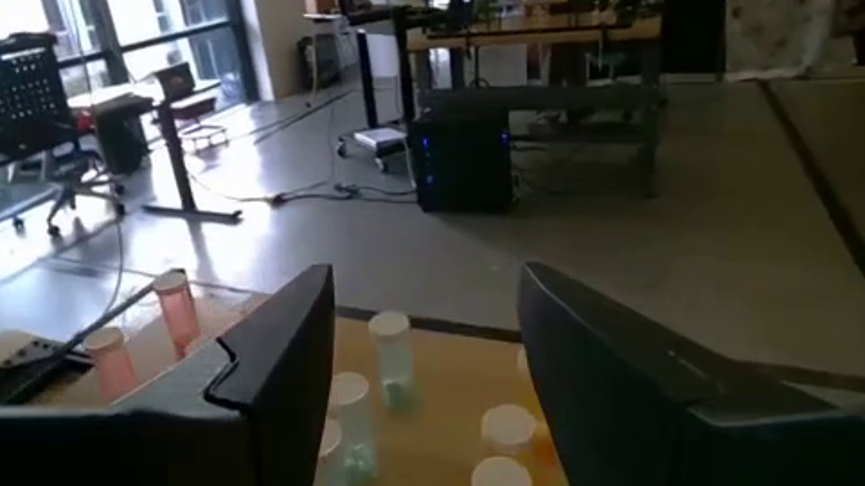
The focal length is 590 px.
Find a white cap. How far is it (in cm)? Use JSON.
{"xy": [502, 481], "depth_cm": 26.5}
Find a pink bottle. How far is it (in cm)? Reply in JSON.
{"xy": [171, 285], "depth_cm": 48.0}
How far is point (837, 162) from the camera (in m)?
3.057
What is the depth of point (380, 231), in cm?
295.2
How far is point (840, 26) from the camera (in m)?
4.274
